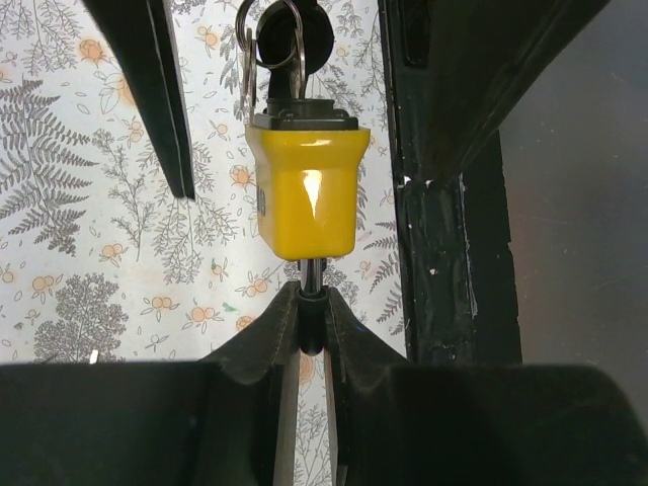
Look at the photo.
Compare the depth of the surface at (303, 417) and the surface at (477, 45). Which is farther? Between the surface at (303, 417) and the surface at (477, 45), the greater distance from the camera belongs to the surface at (303, 417).
how far is it the surface at (200, 335) to the surface at (477, 45) Going straight from the surface at (200, 335) to the surface at (477, 45) covers 32.1 cm.
Say the depth of the surface at (200, 335). In this image, the depth of the surface at (200, 335) is roughly 35.2 cm.
Let me know the depth of the surface at (589, 117). Relative to the camera, the surface at (589, 117) sits at a depth of 47.1 cm.
What's the camera depth reading for the surface at (338, 325)? Seen from the camera, the surface at (338, 325) lies at a depth of 10.2 cm.
Camera-to-surface at (301, 61) range? The surface at (301, 61) is at a depth of 10.8 cm.
So how far away from us is the surface at (284, 28) in this picture? The camera is separated from the surface at (284, 28) by 10.9 cm.
